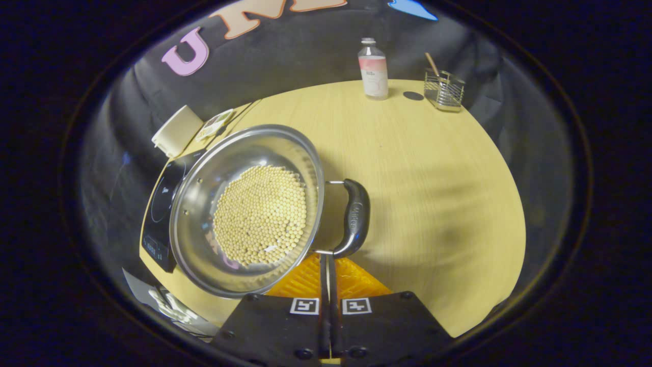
Question: How much more distant than the spot at column 287, row 280 is the spot at column 252, row 237?
[1] 370 mm [2] 216 mm [3] 127 mm
Answer: [3]

Question: Determine whether the spot at column 335, row 176 is positioned at a distance of less than 200 mm from the camera.
[1] No [2] Yes
Answer: [1]

Question: What's the distance between the spot at column 207, row 112 and the spot at column 287, row 280?
[1] 370 mm [2] 80 mm [3] 172 mm [4] 793 mm
Answer: [4]

Question: Please report the distance between the lens and the spot at column 317, row 134.
[1] 1159 mm [2] 316 mm [3] 165 mm [4] 605 mm
Answer: [2]

Question: Looking at this photo, would you say the spot at column 291, row 109 is nearer to the camera than the spot at column 207, row 112?
[1] Yes [2] No
Answer: [1]

Question: Report the depth value at the spot at column 217, row 88.
[1] 652 mm [2] 417 mm
Answer: [2]

Question: How far apart, point to point, are the spot at column 217, row 88 and the spot at column 291, row 109?
[1] 379 mm [2] 222 mm
Answer: [1]

Question: How far is it from the spot at column 252, row 237 over to the spot at column 317, row 134?
[1] 506 mm [2] 248 mm
Answer: [2]

